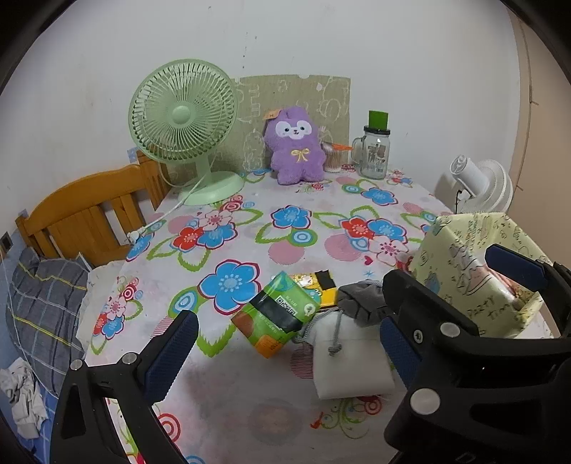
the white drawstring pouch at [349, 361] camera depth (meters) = 0.17
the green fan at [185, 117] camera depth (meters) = 0.31
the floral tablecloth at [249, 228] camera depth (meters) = 0.38
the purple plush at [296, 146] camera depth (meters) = 0.48
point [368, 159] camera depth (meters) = 0.51
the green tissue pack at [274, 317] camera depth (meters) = 0.20
